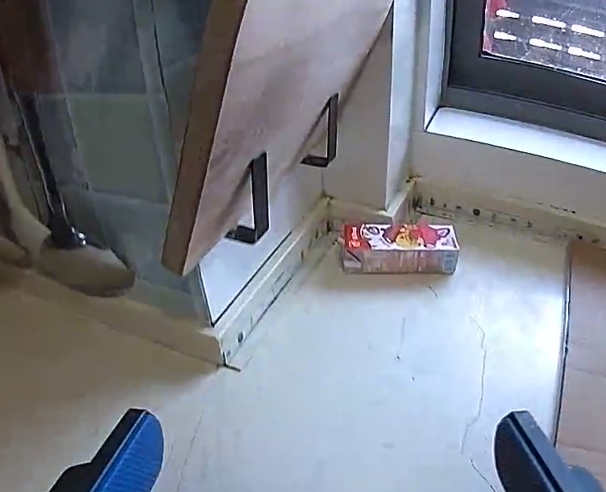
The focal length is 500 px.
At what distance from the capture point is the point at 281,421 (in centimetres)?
46.5

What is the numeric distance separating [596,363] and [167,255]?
0.472m

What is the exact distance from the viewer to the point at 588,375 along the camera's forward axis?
0.471m

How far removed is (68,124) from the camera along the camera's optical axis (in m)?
0.403

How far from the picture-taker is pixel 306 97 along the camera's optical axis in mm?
421

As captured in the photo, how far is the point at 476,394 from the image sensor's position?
474 millimetres

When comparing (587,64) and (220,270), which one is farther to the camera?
(587,64)

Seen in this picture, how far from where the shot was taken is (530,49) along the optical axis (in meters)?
0.699

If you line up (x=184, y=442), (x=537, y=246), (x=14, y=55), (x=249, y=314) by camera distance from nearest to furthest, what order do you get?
(x=14, y=55), (x=184, y=442), (x=249, y=314), (x=537, y=246)

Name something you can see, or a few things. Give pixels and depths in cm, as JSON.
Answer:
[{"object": "hanging board", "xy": [280, 93], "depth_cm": 35.4}, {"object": "small carton", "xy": [400, 247], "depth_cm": 61.9}, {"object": "counter", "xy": [344, 415], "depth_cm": 46.6}]

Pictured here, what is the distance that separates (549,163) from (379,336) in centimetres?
35.4

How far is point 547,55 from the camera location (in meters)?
0.692

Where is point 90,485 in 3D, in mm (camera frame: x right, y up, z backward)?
(-43, -46, -83)

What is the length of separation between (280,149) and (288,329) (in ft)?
0.738

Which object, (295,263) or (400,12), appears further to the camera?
(295,263)

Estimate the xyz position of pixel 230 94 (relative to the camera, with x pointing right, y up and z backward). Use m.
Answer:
(-0.044, 0.091, -0.285)

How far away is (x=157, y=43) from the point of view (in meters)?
0.331

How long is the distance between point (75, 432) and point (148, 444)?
43.1 cm
